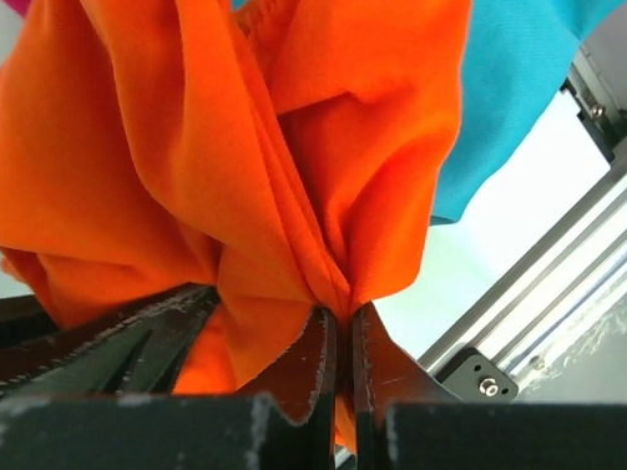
The estimated depth of point [488, 282] from the camera is 13.9 inches.
The distance between the lens and point [327, 231] is 5.4 inches.
The alu frame rail located at [595, 249] is at a depth of 14.0 inches.
The actual distance between the alu frame rail located at [595, 249] and point [52, 249] is close to 14.0 inches.
The camera is separated from point [504, 268] by 13.9 inches.
From the viewpoint of this photo, point [312, 287] is 5.3 inches away.
In the depth comparison of point [52, 249] and point [608, 50], the closer one is point [52, 249].
As the crow flies, point [488, 282] to point [312, 287] is 10.1 inches.
